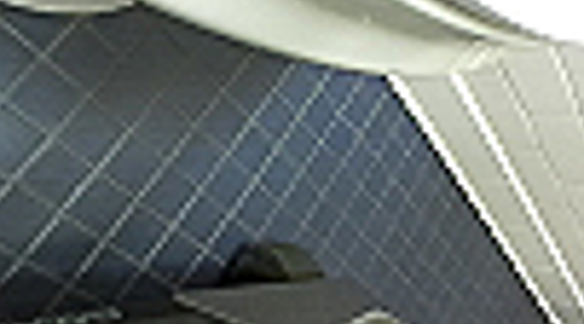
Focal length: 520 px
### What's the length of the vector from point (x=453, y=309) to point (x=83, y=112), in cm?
77.6

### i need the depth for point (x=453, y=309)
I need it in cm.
99.7

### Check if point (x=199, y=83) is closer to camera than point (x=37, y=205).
No.

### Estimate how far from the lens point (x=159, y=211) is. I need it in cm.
60.2

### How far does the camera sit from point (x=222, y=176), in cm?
65.0

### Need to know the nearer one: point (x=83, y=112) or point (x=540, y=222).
point (x=83, y=112)

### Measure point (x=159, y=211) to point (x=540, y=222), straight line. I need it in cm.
72.2

